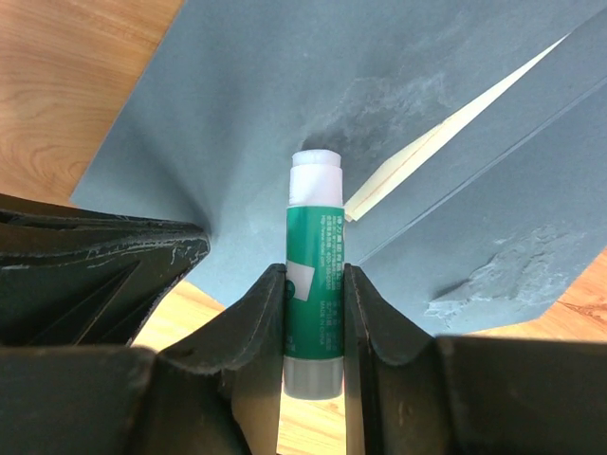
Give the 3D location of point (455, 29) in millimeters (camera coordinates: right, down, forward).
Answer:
(45, -58, 117)

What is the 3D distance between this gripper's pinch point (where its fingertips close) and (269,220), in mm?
28

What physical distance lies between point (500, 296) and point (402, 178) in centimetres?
6.2

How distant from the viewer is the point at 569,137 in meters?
0.13

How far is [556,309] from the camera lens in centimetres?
17.4

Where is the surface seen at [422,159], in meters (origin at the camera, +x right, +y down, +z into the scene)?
(0.042, -0.024, 0.142)

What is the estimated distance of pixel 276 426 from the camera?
0.12 meters

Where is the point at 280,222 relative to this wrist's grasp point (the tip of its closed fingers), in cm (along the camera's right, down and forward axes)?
(-0.7, -1.9, 1.7)

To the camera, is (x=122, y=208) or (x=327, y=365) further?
(x=122, y=208)

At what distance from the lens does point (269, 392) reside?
0.10 metres

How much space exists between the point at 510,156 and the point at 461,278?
0.176 ft

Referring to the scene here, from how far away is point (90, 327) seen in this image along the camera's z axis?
129mm

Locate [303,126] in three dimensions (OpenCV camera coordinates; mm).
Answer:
(0, -35, 141)

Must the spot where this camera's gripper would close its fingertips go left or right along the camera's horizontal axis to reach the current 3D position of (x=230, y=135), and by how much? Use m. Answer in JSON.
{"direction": "left", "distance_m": 0.024}

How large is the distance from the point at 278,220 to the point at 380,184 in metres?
0.04

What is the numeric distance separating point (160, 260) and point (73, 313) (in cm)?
3.2

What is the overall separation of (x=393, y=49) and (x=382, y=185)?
0.154 feet

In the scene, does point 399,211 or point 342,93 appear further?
point 399,211

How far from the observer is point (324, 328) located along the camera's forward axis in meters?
0.12

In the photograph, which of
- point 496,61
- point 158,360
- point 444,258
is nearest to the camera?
point 158,360

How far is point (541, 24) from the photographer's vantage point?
113 millimetres

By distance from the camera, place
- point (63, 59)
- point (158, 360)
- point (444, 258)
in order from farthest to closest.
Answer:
1. point (444, 258)
2. point (63, 59)
3. point (158, 360)

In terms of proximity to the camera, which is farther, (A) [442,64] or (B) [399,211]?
(B) [399,211]

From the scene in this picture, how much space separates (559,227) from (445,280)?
0.05 metres

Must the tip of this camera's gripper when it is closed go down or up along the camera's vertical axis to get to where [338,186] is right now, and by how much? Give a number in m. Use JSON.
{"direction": "up", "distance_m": 0.031}

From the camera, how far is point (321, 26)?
12.3 cm

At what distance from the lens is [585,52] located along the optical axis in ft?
0.38
